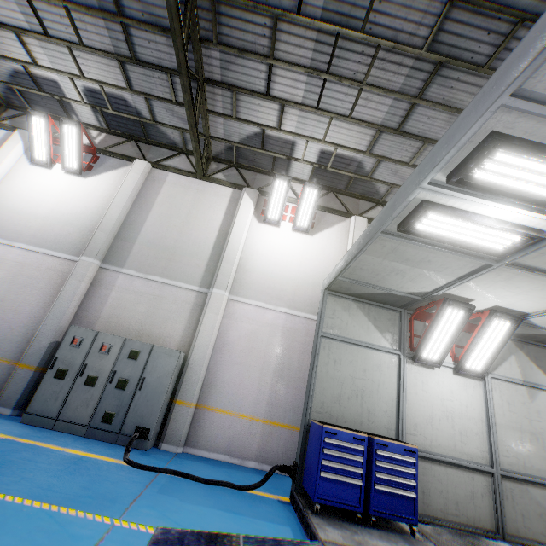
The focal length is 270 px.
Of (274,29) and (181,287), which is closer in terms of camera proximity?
(274,29)

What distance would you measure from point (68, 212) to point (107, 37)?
4983 mm

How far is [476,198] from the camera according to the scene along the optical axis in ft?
10.3

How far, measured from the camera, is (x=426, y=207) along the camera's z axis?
3.36 meters

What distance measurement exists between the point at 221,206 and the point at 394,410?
7.72 m

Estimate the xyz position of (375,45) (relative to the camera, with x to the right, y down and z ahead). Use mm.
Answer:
(2309, -5107, 6133)

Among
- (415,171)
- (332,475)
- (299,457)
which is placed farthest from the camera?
(299,457)

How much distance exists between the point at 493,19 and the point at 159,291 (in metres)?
9.83

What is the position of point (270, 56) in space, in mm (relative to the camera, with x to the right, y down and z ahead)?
(-74, -5375, 6785)

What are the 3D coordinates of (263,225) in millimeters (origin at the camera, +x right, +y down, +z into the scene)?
(-336, -1619, 9336)

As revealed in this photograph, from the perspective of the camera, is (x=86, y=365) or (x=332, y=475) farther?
(x=86, y=365)

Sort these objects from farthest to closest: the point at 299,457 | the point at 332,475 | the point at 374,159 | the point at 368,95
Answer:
1. the point at 374,159
2. the point at 368,95
3. the point at 299,457
4. the point at 332,475

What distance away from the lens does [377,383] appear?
5895mm

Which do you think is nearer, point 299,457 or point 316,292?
point 299,457

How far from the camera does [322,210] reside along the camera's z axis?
984 centimetres

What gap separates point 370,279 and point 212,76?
6.94m

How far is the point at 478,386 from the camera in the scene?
20.1 ft

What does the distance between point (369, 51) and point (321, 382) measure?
24.6ft

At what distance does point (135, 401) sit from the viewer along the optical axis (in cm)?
633

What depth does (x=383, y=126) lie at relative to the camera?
774 cm

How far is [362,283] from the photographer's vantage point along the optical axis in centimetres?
586

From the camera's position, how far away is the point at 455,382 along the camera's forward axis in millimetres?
6113

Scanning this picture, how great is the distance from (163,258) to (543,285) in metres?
8.80
